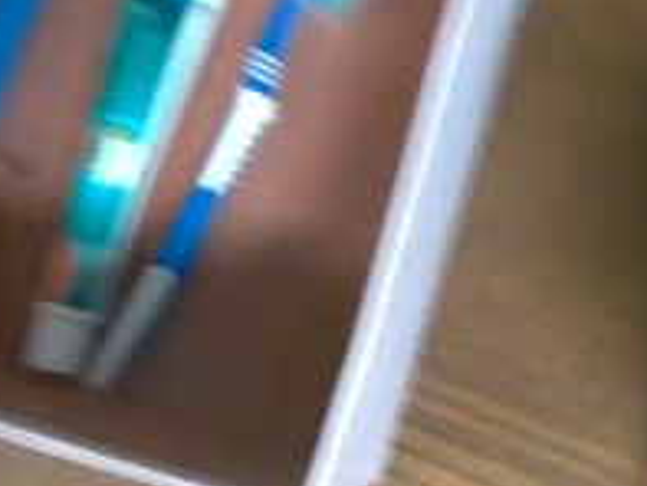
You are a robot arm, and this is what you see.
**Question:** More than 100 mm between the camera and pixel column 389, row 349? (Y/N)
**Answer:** Y

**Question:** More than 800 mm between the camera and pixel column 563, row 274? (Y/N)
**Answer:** N

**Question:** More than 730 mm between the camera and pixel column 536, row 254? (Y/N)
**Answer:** N

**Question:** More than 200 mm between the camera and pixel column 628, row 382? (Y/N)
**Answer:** Y

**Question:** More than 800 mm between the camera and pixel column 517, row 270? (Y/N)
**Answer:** N

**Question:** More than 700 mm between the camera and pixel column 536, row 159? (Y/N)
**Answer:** N

